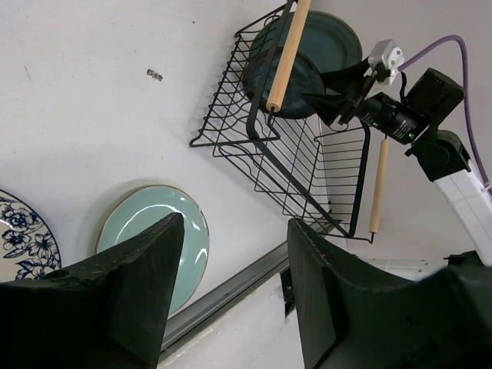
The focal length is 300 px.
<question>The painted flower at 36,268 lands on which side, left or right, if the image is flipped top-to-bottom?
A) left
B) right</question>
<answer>A)</answer>
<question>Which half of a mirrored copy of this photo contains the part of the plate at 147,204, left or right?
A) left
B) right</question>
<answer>B)</answer>
